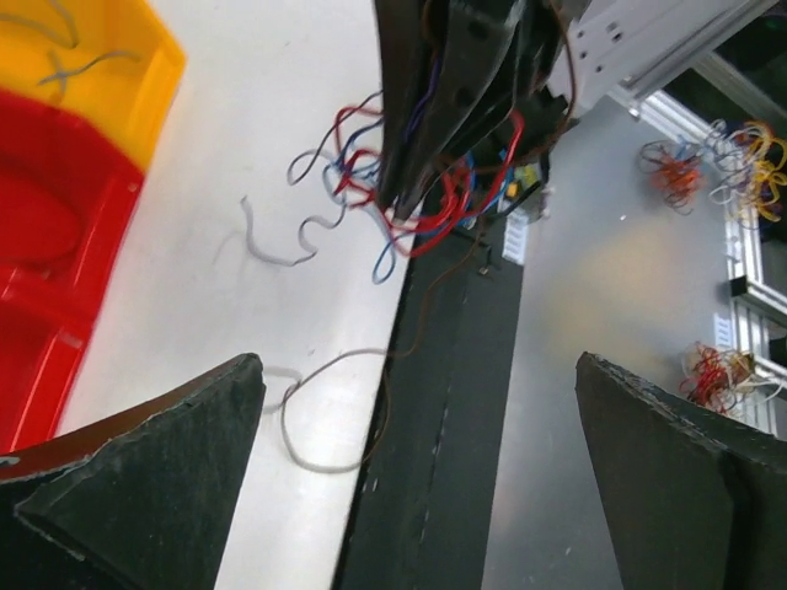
If you ran np.flipud on the photo, which side would the red plastic bin seen at column 20, row 187 appear on, right or left?
left
Suppose the right side of the image were blacked out. Would the part of the red plastic bin seen at column 20, row 187 be hidden?
no
